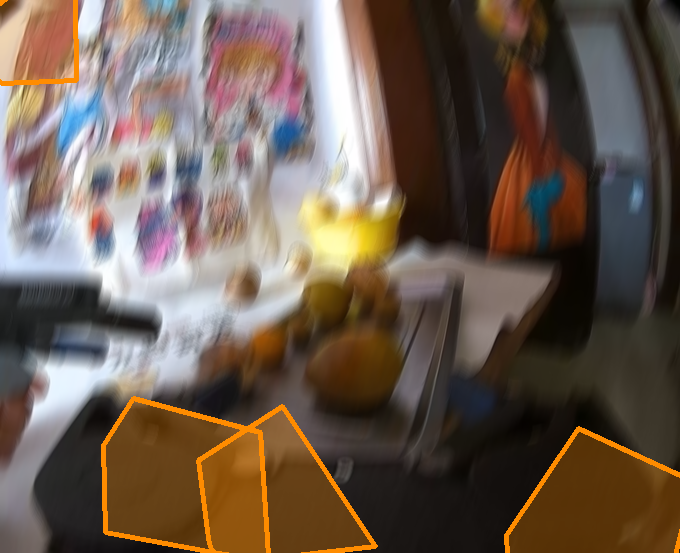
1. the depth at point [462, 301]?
About 14.9 inches
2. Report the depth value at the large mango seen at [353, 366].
About 7.2 inches
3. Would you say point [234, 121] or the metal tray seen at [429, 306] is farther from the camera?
Point [234, 121]
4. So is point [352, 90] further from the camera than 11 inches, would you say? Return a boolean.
True
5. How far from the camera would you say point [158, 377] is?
About 11.2 inches
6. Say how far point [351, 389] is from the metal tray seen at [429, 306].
About 7.9 inches
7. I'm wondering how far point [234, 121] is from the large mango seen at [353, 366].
About 22.5 inches
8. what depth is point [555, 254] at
About 38.7 inches
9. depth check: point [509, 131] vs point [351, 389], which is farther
Point [509, 131]
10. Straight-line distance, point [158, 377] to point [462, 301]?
About 14.3 inches
